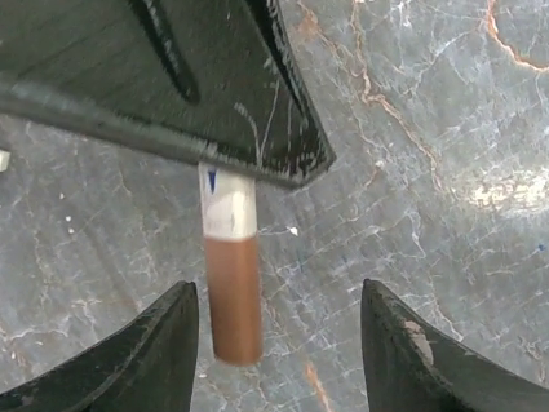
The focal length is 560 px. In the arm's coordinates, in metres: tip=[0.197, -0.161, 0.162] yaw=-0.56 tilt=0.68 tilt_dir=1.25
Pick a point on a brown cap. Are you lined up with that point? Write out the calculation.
Brown cap: pixel (233, 255)
Spot straight below the gripper: (277, 293)
Offset right in the picture: about -0.005 m
Offset up in the picture: about 0.017 m
Picture right, in the arm's axes = (cos(yaw), sin(yaw)) = (cos(-0.56), sin(-0.56)) = (0.847, -0.531)
Picture up, in the arm's axes = (-sin(yaw), cos(yaw)) = (0.531, 0.847)
Move = offset right * picture right + offset up * picture up = -0.005 * (0.847, -0.531) + 0.017 * (0.531, 0.847) = (0.005, 0.017) m
New position = tip + move = (0.197, -0.161) + (0.005, 0.017) = (0.202, -0.144) m
Distance to move = sqrt(0.005^2 + 0.017^2) = 0.018 m
Lined up (within 0.02 m)? 0.018 < 0.02, so yes
